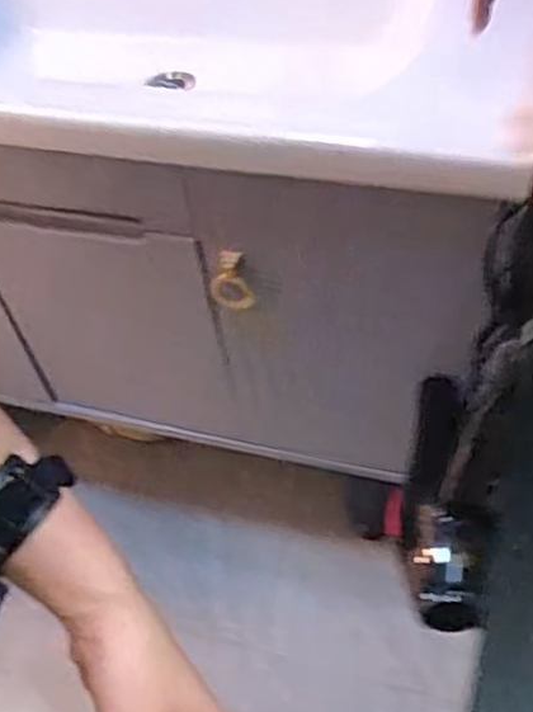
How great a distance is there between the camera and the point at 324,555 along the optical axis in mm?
1182

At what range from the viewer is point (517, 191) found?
56.7 centimetres

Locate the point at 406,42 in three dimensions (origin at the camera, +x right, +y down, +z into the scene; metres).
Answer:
(0.177, -0.395, 0.963)

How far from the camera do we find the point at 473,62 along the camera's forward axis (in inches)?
37.69

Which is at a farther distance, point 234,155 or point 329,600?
point 329,600

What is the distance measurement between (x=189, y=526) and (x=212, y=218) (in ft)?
2.088

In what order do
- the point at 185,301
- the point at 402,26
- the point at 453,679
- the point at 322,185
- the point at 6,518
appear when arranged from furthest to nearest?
1. the point at 453,679
2. the point at 402,26
3. the point at 185,301
4. the point at 322,185
5. the point at 6,518

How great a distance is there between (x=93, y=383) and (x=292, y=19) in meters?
0.527

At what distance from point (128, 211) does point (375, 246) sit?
240 mm

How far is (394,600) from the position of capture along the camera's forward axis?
1.130 meters

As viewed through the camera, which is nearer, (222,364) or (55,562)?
(55,562)

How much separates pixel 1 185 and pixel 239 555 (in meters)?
0.657

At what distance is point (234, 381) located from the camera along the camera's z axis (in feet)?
3.076

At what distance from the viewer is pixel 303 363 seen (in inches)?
34.34

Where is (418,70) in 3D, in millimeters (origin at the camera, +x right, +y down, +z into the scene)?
(194, -365, 979)

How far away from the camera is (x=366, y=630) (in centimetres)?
112.1

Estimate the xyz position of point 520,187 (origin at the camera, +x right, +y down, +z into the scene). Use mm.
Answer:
(185, -123, 562)

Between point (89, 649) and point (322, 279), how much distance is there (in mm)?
410

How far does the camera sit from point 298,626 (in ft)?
3.755

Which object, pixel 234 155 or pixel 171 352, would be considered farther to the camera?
pixel 171 352

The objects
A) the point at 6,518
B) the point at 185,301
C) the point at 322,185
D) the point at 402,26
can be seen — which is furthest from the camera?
the point at 402,26

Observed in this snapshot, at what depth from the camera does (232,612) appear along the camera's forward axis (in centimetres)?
116.6

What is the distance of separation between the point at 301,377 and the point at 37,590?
19.36 inches
